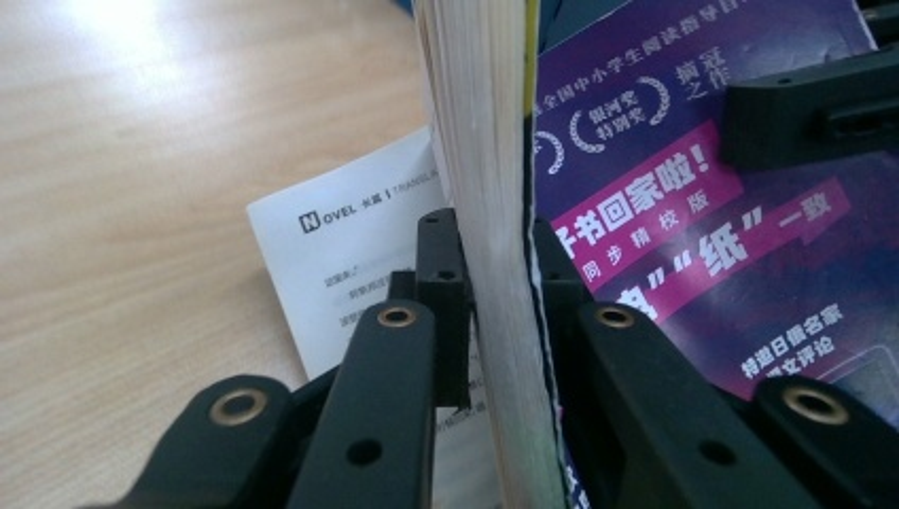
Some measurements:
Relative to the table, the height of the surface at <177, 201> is 0 cm.
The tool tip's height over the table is 7 cm.
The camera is 15 cm above the table.
